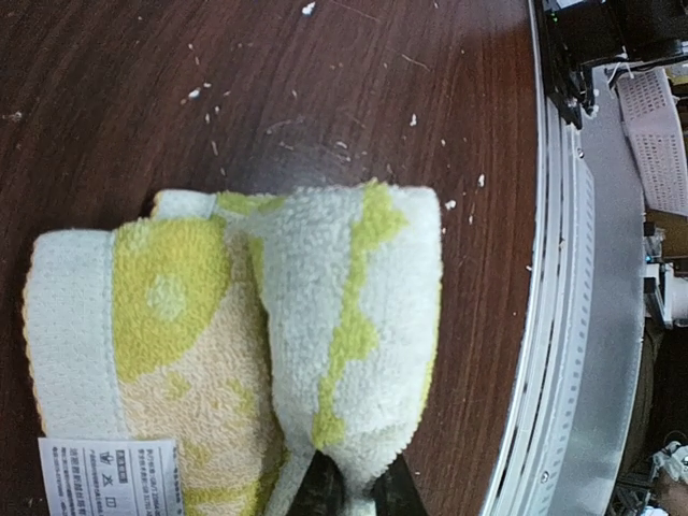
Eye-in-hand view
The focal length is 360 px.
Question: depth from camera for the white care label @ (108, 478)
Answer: I'd say 6.0 centimetres.

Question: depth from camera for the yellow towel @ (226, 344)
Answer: I'd say 7.7 centimetres.

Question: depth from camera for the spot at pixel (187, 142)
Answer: I'd say 9.0 centimetres.

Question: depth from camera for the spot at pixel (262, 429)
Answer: I'd say 8.1 centimetres.

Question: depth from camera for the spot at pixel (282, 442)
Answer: I'd say 8.3 centimetres.

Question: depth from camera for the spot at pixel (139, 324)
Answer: I'd say 6.7 centimetres.

